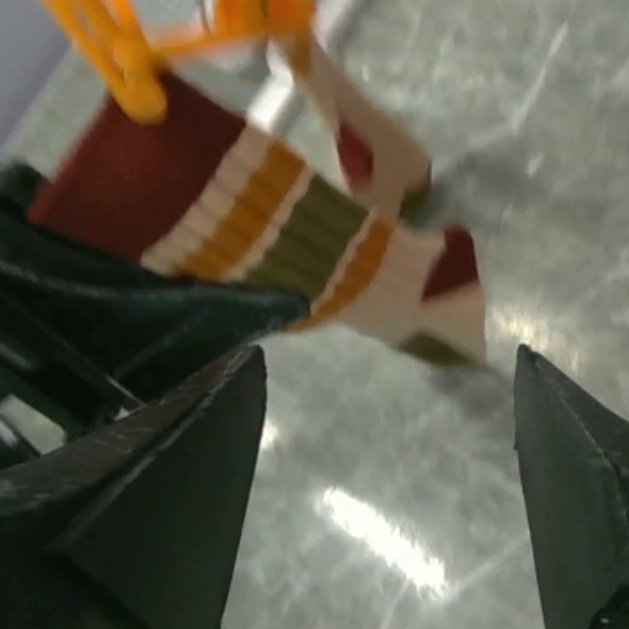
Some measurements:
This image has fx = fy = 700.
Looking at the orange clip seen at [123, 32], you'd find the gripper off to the right in this shot.
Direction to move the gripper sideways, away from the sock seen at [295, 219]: right.
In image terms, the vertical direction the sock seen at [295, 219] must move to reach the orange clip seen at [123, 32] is up.
